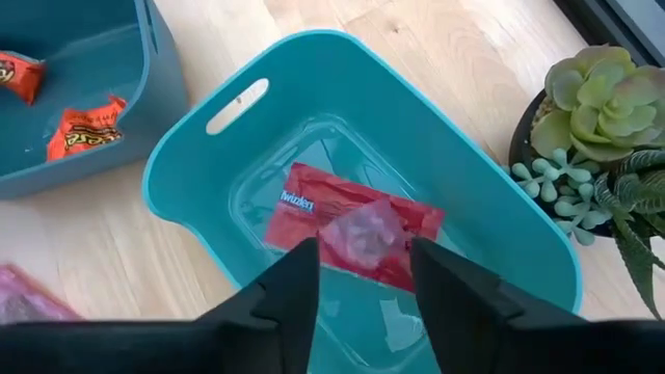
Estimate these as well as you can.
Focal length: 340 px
Operator: Where along the depth axis is the point at <272, 278>, counting from the camera?
A) 7 cm
B) 11 cm
Robot: A) 7 cm
Operator: Check the photo: how much farther is the point at <87, 24> than the small potted succulent at <603, 104>?
A) 5 cm
B) 7 cm
C) 15 cm
D) 10 cm
Robot: D) 10 cm
Operator: Straight-line distance, the teal bowl at <209, 136> to the point at <108, 42>?
A) 17 cm
B) 34 cm
C) 4 cm
D) 8 cm
Robot: A) 17 cm
Operator: Work out how far the teal bowl at <209, 136> is from the camera's viewpoint.
A) 11 cm
B) 20 cm
Robot: B) 20 cm
